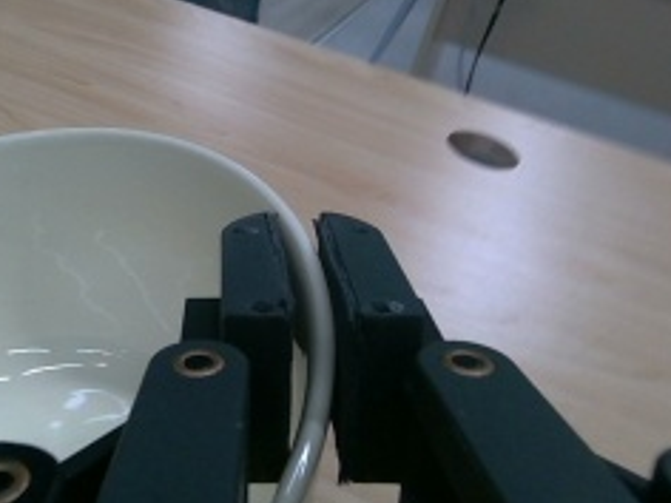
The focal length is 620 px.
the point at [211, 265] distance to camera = 16.3 centimetres
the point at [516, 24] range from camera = 154.9 centimetres
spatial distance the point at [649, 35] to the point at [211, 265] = 160.1 centimetres
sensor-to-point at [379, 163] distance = 39.0 centimetres
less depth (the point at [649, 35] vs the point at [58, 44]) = the point at [58, 44]
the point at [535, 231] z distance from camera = 37.5 centimetres
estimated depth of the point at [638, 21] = 148.2 centimetres
